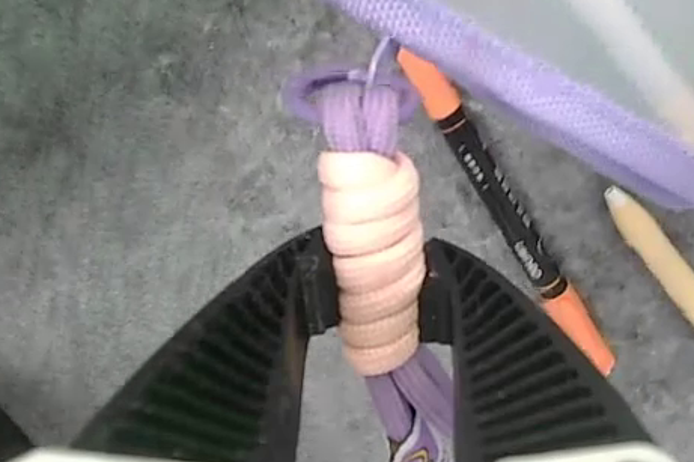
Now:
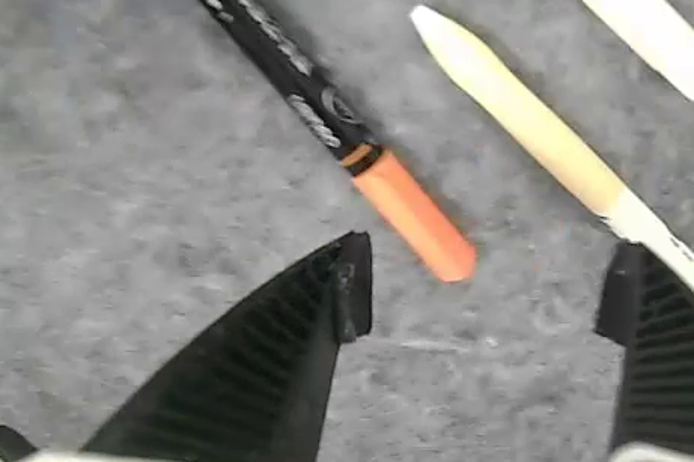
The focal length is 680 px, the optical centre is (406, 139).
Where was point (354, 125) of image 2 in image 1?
[552, 262]
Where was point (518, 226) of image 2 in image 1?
[643, 338]
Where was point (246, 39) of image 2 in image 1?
[491, 201]
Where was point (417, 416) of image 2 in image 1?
out of view
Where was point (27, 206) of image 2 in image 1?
hidden
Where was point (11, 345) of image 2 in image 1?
hidden
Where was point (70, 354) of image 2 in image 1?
hidden
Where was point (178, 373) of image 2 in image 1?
on the gripper
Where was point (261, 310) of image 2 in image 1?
on the gripper
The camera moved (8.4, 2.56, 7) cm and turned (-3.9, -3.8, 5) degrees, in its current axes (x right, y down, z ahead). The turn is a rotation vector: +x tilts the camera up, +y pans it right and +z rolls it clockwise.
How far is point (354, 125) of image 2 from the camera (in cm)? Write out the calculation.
In image 1: (552, 262)
Lens distortion: small
Corrected for the turn = (552, 262) rotated by (3.9, 3.8, -5) degrees = (607, 201)
Shift in x = 607 - 354 = 253 px
Pixels from centre = 607 - 406 = 201 px
Depth = (focal length × move right - pixels from centre × move ahead) / shift = (680 × 8.4 - 201 × 7) / 253 = (5712 - 1407) / 253 = 4305 / 253 = 17.0 cm
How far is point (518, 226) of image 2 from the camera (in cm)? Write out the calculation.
In image 1: (643, 338)
Lens distortion: small
Corrected for the turn = (643, 338) rotated by (3.9, 3.8, -5) degrees = (705, 270)
Shift in x = 705 - 518 = 187 px
Pixels from centre = 705 - 406 = 299 px
Depth = (focal length × move right - pixels from centre × move ahead) / shift = (680 × 8.4 - 299 × 7) / 187 = (5712 - 2093) / 187 = 3619 / 187 = 19.4 cm
